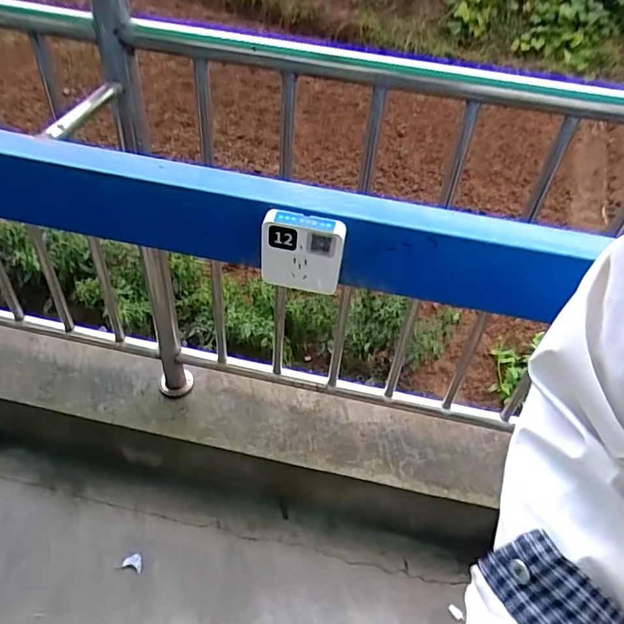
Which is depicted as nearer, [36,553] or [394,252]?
[394,252]

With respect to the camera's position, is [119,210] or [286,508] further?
[286,508]

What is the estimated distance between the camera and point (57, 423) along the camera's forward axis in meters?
1.127

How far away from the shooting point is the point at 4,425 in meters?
1.167

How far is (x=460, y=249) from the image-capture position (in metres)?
0.524

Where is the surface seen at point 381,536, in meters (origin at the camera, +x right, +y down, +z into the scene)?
(0.167, 0.539, 1.193)

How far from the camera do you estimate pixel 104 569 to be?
42.32 inches

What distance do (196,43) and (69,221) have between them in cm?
28.6

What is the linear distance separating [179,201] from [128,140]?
0.250 meters

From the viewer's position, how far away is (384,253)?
1.779ft

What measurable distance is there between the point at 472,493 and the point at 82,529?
0.872m

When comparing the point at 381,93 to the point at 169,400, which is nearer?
the point at 381,93

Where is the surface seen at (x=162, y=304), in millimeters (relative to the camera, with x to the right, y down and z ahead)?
(-305, -15, 1019)

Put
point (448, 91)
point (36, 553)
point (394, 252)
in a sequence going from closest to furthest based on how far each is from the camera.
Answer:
point (394, 252), point (448, 91), point (36, 553)

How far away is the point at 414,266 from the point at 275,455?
0.715 m

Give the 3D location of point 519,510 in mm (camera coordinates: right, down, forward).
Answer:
(138, 132, 331)

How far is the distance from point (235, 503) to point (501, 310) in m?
0.878

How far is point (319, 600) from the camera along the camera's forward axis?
3.615ft

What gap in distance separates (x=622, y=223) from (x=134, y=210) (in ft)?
2.177

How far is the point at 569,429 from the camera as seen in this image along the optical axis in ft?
1.034

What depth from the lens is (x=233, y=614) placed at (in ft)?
3.513

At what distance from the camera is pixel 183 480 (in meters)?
1.216

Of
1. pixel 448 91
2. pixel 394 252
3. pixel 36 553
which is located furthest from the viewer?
pixel 36 553
